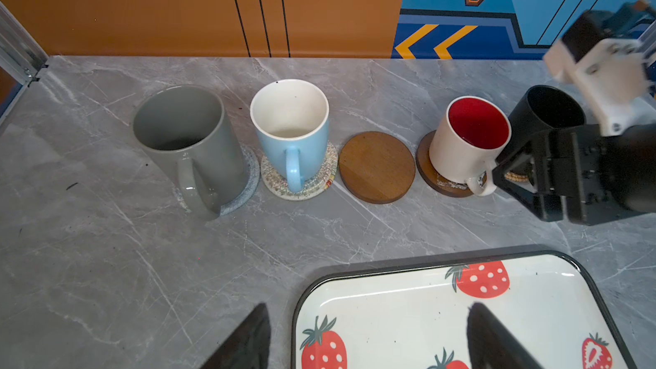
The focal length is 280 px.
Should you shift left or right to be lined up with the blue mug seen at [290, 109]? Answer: Left
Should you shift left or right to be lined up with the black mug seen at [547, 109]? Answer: Right
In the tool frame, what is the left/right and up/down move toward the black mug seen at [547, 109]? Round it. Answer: 26 cm right; 3 cm down
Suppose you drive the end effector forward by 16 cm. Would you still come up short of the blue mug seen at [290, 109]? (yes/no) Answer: Yes
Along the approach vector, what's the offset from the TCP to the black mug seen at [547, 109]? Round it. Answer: Roughly 33 cm
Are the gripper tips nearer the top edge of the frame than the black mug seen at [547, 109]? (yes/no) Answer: No
